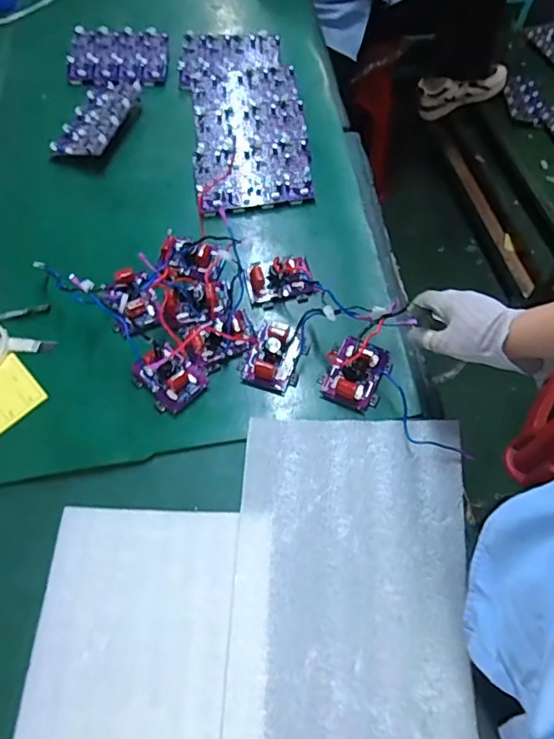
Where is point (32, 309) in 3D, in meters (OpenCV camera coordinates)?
(-0.365, -0.089, 0.779)

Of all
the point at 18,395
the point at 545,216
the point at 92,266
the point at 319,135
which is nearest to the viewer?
the point at 18,395

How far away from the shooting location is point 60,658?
0.572m

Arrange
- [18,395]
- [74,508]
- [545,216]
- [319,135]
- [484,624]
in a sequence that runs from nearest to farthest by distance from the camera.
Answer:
[484,624] < [74,508] < [18,395] < [319,135] < [545,216]

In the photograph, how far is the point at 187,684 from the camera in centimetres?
56.1

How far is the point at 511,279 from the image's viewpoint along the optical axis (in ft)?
5.078

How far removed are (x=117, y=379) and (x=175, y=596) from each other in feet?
0.990

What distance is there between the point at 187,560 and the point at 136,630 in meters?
0.089

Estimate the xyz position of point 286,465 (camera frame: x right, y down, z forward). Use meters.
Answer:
(0.012, 0.120, 0.650)

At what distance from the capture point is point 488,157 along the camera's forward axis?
61.02 inches

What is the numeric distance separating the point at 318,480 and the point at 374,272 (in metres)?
0.344

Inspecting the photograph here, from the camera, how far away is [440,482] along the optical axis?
25.44 inches

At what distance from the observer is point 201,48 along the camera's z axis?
101.8 centimetres

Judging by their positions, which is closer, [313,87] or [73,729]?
[73,729]

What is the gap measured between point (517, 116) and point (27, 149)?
4.313ft

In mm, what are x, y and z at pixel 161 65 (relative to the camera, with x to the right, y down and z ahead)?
(-226, -596, 1020)

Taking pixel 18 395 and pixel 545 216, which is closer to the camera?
pixel 18 395

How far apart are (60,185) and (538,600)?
90.1 centimetres

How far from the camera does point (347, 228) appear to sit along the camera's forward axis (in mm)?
851

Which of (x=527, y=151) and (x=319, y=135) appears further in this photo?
(x=527, y=151)

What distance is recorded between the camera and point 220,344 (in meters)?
0.715

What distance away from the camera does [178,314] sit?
762 millimetres

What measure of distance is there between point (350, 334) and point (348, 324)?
0.016 meters
